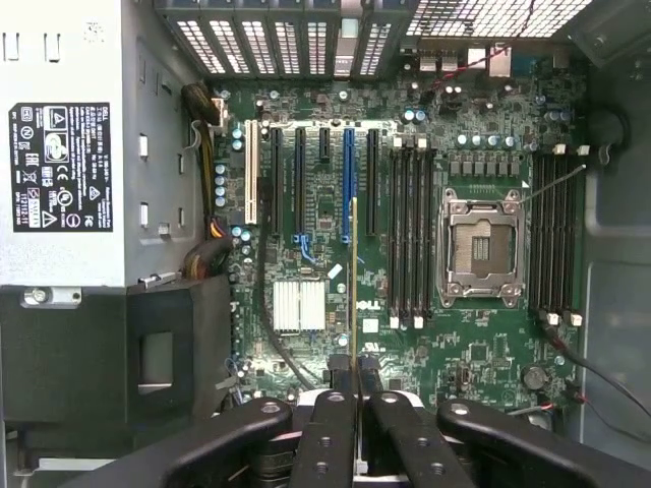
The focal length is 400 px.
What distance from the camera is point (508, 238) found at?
0.35m

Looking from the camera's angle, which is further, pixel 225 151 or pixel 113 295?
pixel 225 151

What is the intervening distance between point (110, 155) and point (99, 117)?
19 millimetres

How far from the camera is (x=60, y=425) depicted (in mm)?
206

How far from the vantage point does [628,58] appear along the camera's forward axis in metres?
0.27

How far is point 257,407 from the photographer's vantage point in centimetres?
10.0

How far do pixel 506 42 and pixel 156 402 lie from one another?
350 millimetres

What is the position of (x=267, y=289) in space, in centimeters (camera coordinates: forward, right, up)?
(34.9, -5.0, -3.5)

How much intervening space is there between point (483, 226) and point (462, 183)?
4.1 cm

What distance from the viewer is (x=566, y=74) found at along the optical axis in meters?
0.34

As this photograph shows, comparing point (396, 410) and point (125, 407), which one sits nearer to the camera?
point (396, 410)

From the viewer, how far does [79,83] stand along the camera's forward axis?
19.8 cm

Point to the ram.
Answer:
[353, 275]

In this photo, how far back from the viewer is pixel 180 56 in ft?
0.92

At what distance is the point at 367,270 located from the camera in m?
0.35

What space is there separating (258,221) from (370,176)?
0.331 feet

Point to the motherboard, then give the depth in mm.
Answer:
(315, 203), 346 mm

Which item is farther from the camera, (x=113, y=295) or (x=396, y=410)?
(x=113, y=295)

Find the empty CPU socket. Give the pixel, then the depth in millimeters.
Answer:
(480, 244), 347 millimeters

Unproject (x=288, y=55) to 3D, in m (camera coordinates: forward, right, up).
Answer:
(0.295, -0.027, 0.144)
